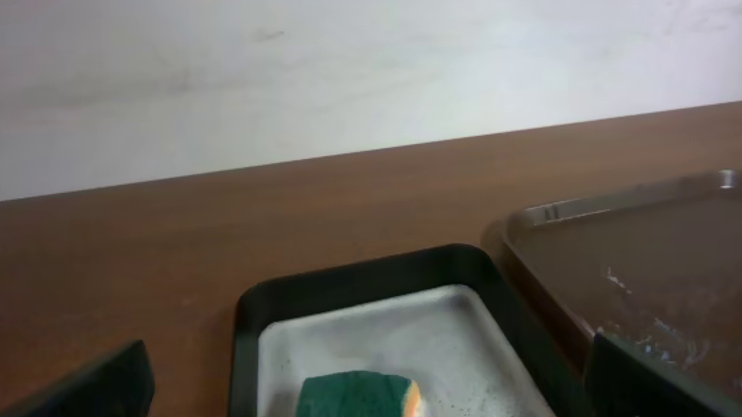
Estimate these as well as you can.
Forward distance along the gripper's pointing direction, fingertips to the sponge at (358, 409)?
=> That'd be 9.1cm.
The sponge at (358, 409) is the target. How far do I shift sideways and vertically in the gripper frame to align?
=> Move the gripper 0.7cm left and 12.8cm down.
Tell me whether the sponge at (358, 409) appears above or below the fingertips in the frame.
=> In the frame, the sponge at (358, 409) is below the fingertips.
